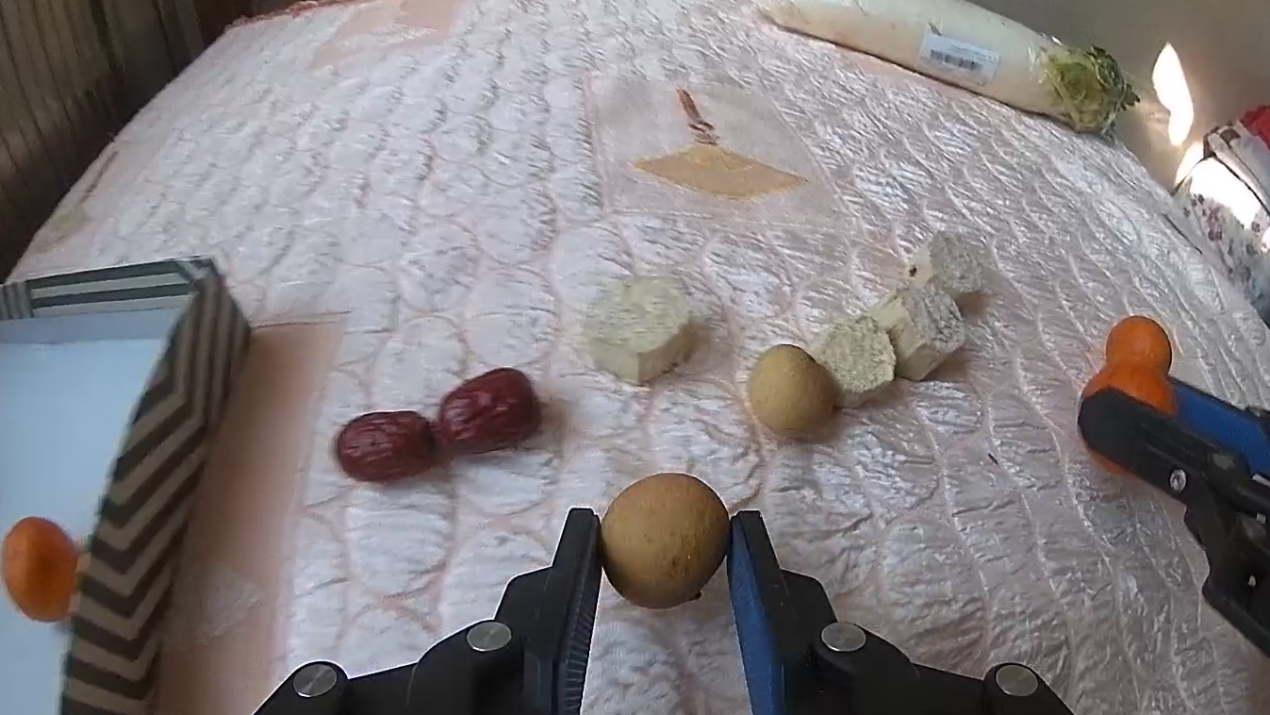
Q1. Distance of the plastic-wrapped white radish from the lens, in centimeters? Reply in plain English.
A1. Close to 32.3 cm.

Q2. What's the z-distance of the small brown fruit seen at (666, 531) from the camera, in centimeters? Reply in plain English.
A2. Depth: 10.7 cm.

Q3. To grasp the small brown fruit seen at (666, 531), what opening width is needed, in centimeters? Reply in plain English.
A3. About 2.5 cm across.

